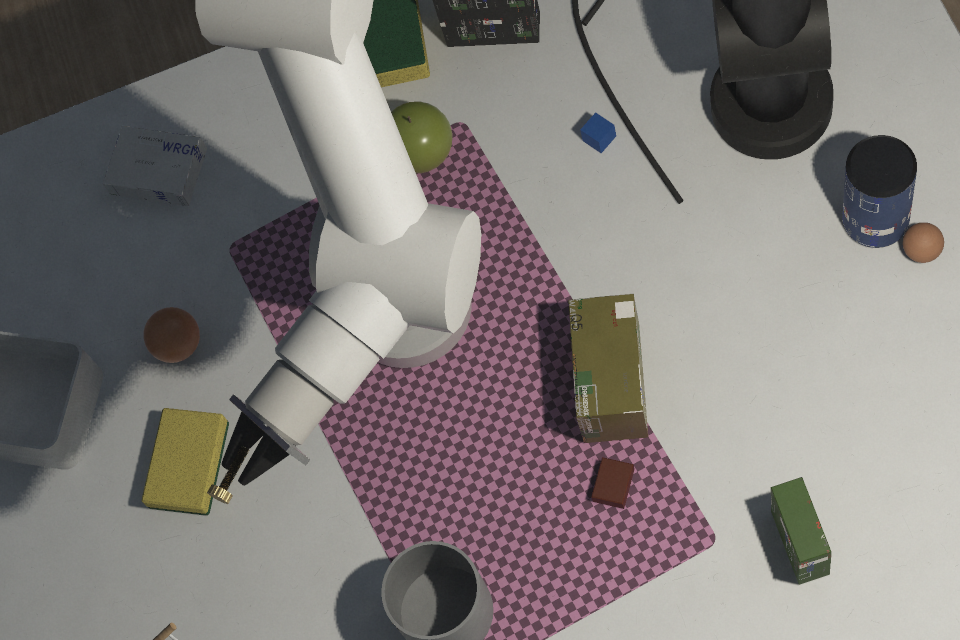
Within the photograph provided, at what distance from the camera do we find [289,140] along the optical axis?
2.023 meters

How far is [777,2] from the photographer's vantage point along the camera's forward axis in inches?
65.95

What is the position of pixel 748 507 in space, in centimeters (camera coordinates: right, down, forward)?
(25.5, 17.8, 179.5)

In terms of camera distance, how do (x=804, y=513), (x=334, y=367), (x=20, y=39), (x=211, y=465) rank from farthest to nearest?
(x=20, y=39) → (x=211, y=465) → (x=804, y=513) → (x=334, y=367)

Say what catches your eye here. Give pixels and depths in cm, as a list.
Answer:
- ball [923, 242]: 183.0 cm
- box [800, 530]: 169.8 cm

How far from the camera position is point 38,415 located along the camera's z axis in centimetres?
193.9

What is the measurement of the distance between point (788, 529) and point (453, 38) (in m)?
0.660

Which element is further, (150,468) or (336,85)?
(150,468)

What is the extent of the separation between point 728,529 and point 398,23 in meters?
0.649

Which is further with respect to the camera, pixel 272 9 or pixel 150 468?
pixel 150 468

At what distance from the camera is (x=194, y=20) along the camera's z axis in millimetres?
2820

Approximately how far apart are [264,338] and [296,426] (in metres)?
0.463

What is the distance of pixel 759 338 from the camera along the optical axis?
1858 millimetres

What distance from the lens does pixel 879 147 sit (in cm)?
178.3

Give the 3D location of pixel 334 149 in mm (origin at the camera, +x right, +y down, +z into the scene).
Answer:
(-111, -130, 1441)

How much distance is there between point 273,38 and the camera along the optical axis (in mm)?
1402

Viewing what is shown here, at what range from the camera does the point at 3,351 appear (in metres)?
1.966

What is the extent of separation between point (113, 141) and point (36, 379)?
28.1 centimetres
